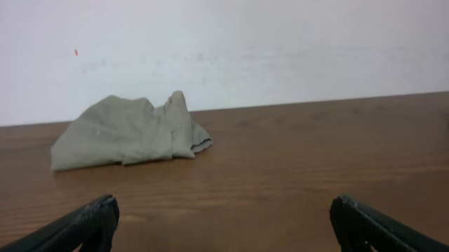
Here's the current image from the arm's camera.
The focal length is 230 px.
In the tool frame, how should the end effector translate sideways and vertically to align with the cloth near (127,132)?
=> left 0.191 m; down 0.131 m
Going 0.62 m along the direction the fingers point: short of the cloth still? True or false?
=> false
